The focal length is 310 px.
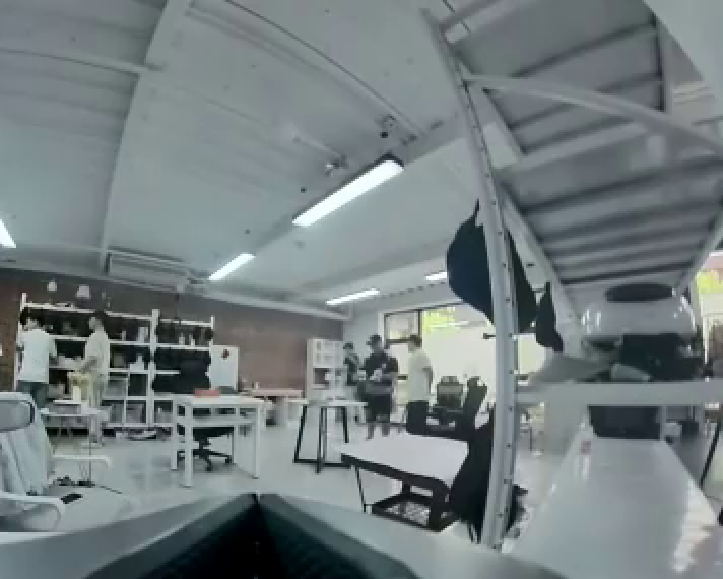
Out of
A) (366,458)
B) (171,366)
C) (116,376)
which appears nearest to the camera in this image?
(366,458)

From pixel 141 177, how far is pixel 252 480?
3263 millimetres

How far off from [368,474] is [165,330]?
371.6cm

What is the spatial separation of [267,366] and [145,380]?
6.837 ft

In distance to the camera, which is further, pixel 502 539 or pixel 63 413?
pixel 63 413

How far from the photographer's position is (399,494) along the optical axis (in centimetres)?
159.6

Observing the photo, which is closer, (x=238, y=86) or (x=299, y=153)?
(x=238, y=86)

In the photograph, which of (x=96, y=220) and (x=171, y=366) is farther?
(x=171, y=366)

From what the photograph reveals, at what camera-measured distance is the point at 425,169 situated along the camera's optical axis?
3055 millimetres

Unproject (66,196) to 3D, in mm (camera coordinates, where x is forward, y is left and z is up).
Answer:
(2345, 3118, 1224)

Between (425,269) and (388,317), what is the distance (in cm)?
100.8

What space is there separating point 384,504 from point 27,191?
4.436 meters

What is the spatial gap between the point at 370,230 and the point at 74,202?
3.727m

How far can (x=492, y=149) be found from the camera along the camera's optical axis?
2776mm

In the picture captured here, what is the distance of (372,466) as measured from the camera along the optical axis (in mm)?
1313

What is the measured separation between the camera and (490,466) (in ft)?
1.707

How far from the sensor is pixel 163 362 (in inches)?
156.11

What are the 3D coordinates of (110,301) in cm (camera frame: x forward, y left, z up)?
(371.5, 385.7, -5.5)

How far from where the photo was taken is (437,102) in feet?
7.409

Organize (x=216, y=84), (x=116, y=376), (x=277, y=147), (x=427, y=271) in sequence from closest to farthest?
(x=216, y=84) → (x=277, y=147) → (x=116, y=376) → (x=427, y=271)

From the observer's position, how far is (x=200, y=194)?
2.973 metres

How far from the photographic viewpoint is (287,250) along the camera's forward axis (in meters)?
4.565

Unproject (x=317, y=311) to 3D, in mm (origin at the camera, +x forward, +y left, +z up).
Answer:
(5266, 740, -379)
